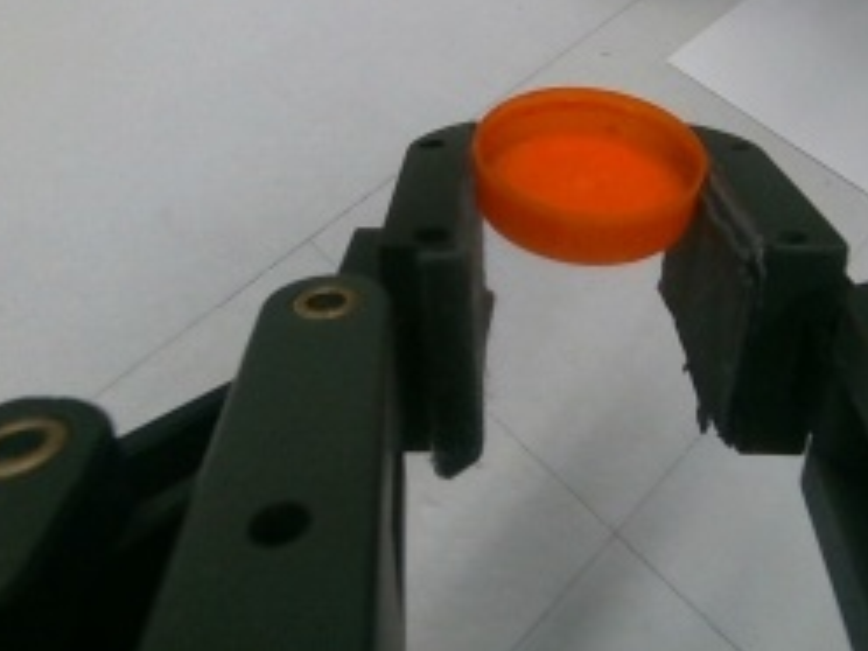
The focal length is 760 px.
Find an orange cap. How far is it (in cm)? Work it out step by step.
Location: (589, 162)
Endpoints: (477, 176), (701, 176)
Size in pixels = 701 - 477 = 224 px
Physical size ~ 3.1 cm
Distance from the camera = focal length * physical size / size in pixels = 760 * 3.1 / 224 = 10.5 cm
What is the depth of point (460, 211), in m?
0.090
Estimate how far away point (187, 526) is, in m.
0.054
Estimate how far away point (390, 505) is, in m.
0.062
